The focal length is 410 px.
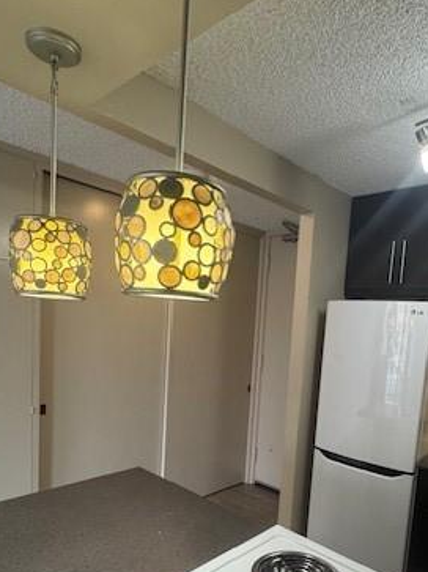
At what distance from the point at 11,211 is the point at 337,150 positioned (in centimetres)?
165

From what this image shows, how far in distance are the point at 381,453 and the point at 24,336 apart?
200cm

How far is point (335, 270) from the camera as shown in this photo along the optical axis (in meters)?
2.61

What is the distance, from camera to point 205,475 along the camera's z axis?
326 cm

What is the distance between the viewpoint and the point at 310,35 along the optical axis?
131 centimetres

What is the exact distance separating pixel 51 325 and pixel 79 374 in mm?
349

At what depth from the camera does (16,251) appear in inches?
40.7

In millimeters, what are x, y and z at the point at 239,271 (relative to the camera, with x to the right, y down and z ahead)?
(229, -74, 3551)

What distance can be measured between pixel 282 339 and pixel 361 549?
1896 millimetres

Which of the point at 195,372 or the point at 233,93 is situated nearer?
the point at 233,93

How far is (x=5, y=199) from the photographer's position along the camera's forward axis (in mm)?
2269

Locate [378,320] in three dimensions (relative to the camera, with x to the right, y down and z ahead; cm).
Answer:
(88, 20, 215)

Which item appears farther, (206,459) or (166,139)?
(206,459)

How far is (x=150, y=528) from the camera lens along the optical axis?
3.86ft

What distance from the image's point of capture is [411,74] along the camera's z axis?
1436mm

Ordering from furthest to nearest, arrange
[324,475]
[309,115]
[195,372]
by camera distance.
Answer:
[195,372] → [324,475] → [309,115]

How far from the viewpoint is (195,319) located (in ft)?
10.4

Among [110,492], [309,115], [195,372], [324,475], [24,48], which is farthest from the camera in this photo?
[195,372]

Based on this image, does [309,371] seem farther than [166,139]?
Yes

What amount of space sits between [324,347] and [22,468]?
1.84 meters

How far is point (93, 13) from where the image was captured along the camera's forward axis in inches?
41.5

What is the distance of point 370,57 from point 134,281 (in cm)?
110

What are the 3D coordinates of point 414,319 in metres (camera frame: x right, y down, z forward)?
(1.01, 0.18, 2.02)
